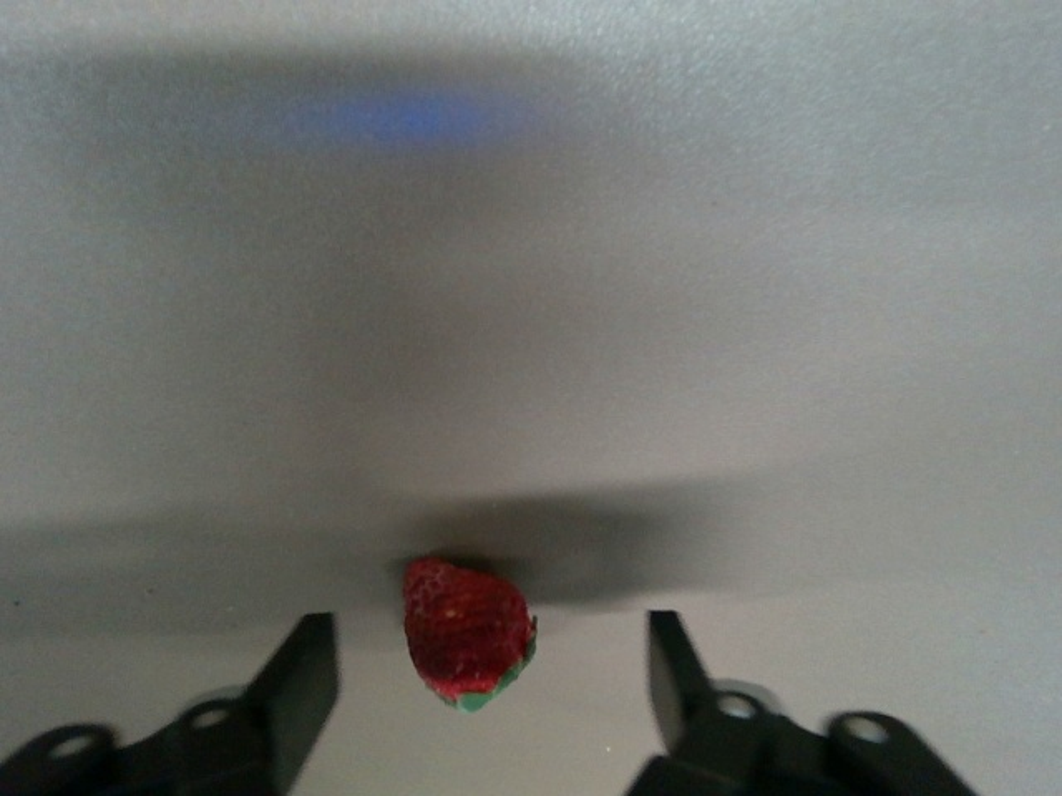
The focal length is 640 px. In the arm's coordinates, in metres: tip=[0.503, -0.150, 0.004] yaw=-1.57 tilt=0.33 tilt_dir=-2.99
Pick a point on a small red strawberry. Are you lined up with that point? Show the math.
Small red strawberry: pixel (470, 626)
Where the gripper would land: (492, 634)
Offset right in the image ≈ -0.005 m
Offset up in the image ≈ 0.012 m
Image right, in the arm's axes = (cos(yaw), sin(yaw)) = (cos(-1.57), sin(-1.57)) = (0.001, -1.000)
Image up, in the arm's axes = (-sin(yaw), cos(yaw)) = (1.000, 0.001)
Move = offset right * image right + offset up * image up = -0.005 * (0.001, -1.000) + 0.012 * (1.000, 0.001) = (0.012, 0.005) m
New position = tip + move = (0.503, -0.150) + (0.012, 0.005) = (0.515, -0.145) m
Length of the move = sqrt(0.012^2 + 0.005^2) = 0.013 m
Lined up (within 0.02 m)? 0.013 < 0.02, so yes
